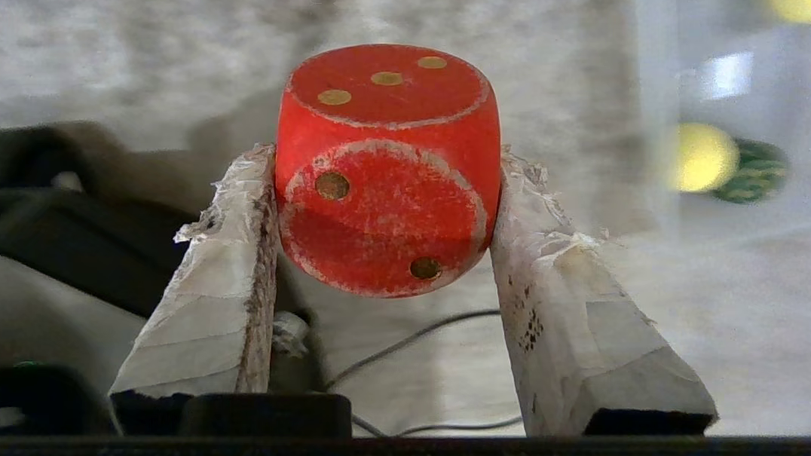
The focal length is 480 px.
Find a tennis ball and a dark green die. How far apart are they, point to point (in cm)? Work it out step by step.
Tennis ball: pixel (701, 157), depth ≈ 44.0 cm
Dark green die: pixel (757, 172), depth ≈ 45.1 cm
Offset across the image ≈ 6.3 cm
Depth offset = 45.1 - 44.0 = 1.1 cm
Distance = sqrt(offset across the image^2 + depth offset^2) = sqrt(6.3^2 + 1.1^2) = 6.4 cm
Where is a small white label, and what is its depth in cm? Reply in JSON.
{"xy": [727, 73], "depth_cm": 45.0}
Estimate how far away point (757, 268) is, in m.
0.54
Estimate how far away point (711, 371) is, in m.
0.60
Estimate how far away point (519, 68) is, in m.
0.46
